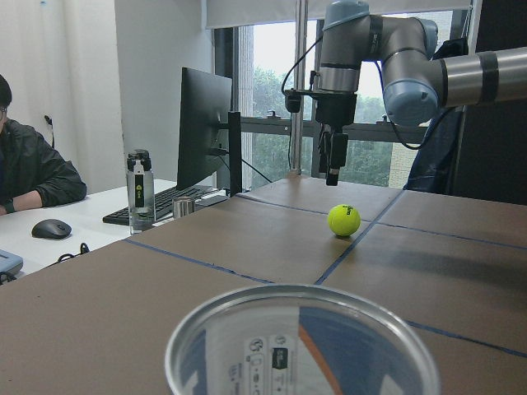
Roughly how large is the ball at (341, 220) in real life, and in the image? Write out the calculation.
True span ~ 6.5 cm
Opposite edges: (328, 220), (360, 220)
Apparent span = 360 - 328 = 32 px
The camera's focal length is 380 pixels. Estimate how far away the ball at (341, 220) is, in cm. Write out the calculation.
Distance from the camera = focal length * true span / apparent span = 380 * 6.5 / 32 = 77.2 cm
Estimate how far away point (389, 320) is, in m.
0.139
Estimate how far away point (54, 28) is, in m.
2.216
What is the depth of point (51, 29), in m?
2.206
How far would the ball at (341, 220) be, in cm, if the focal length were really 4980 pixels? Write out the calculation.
Distance from the camera = focal length * true span / apparent span = 4980 * 6.5 / 32 = 1011.6 cm
